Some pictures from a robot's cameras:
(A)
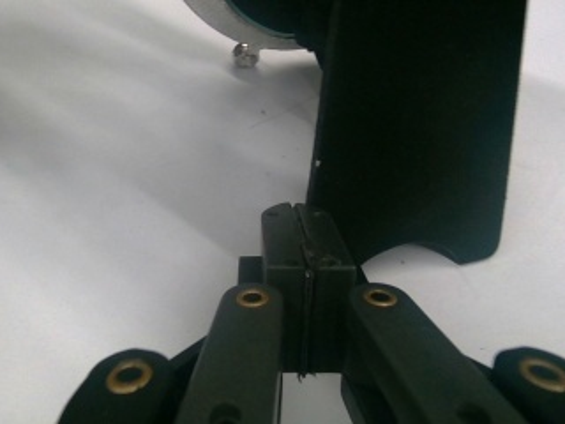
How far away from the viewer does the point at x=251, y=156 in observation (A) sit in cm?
15.0
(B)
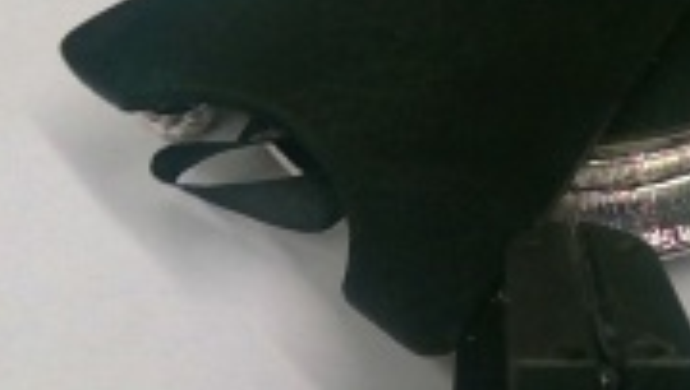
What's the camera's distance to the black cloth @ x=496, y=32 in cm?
12.8
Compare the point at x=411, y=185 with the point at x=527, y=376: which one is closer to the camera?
point at x=527, y=376
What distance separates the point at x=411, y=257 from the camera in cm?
9.4
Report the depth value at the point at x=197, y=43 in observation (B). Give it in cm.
10.2
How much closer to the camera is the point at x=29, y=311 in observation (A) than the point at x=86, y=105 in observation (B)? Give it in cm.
3.1
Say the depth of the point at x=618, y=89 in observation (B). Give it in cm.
10.6
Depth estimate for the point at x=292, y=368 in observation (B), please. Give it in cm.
11.3
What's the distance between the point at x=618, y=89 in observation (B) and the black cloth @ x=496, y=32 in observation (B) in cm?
2.7
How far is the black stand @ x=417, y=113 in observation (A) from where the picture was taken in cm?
11.5
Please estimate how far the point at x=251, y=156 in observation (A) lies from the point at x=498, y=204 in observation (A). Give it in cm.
8.8
